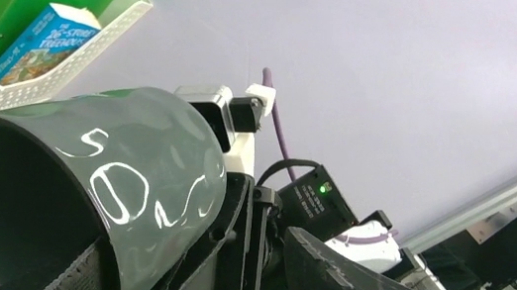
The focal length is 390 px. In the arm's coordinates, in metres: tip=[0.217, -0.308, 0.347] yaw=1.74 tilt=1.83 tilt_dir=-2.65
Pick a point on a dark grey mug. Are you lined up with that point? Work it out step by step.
Dark grey mug: pixel (51, 177)
Going straight down, the gripper lands at: (194, 239)
Error right in the image: about -0.051 m
Error up in the image: about 0.017 m
Image right, in the arm's axes = (cos(yaw), sin(yaw)) = (cos(1.74), sin(1.74)) = (-0.168, 0.986)
Image up, in the arm's axes = (-sin(yaw), cos(yaw)) = (-0.986, -0.168)
Move = error right * image right + error up * image up = -0.051 * (-0.168, 0.986) + 0.017 * (-0.986, -0.168) = (-0.008, -0.053) m
New position = tip + move = (0.217, -0.308) + (-0.008, -0.053) = (0.209, -0.361) m
Length of the move = sqrt((-0.008)^2 + (-0.053)^2) = 0.054 m
Lined up (within 0.02 m)? 0.054 >= 0.02, so no
